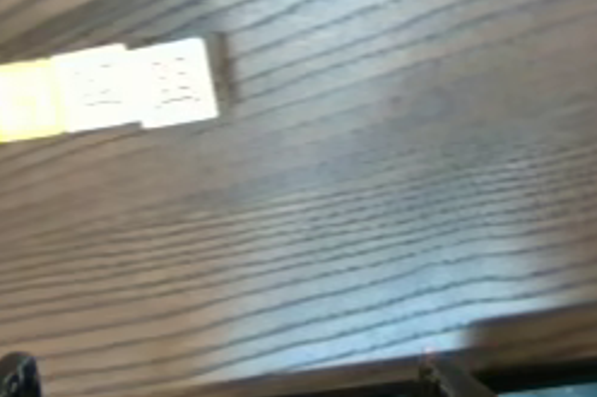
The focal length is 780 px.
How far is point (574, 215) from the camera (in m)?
0.295
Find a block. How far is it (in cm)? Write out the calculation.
Position in the image: (18, 83)
Opposite edges: (15, 62), (28, 138)
Size in pixels = sqrt((28 - 15)^2 + (138 - 62)^2) = 77 px
True size ≈ 3.0 cm
Distance from the camera = focal length * true size / size in pixels = 780 * 3.0 / 77 = 30.4 cm
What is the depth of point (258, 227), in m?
0.324
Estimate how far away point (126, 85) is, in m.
0.294
